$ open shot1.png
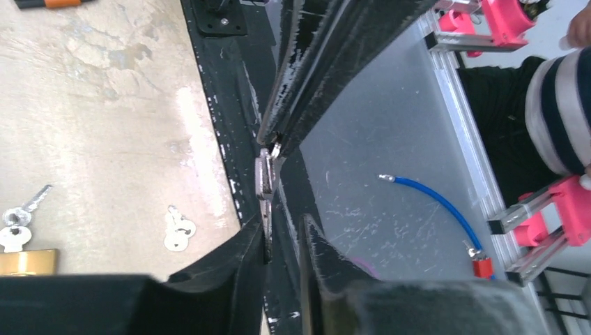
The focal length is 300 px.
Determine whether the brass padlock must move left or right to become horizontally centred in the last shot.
Right
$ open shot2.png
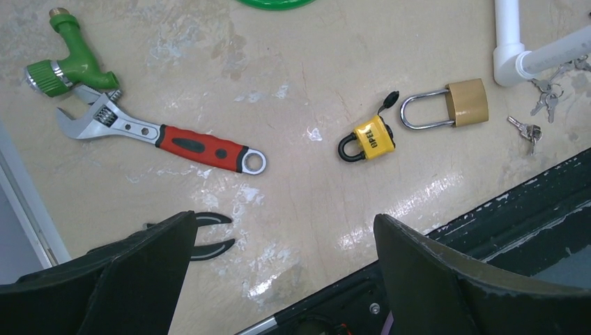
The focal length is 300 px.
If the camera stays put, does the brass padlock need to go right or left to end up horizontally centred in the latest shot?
Left
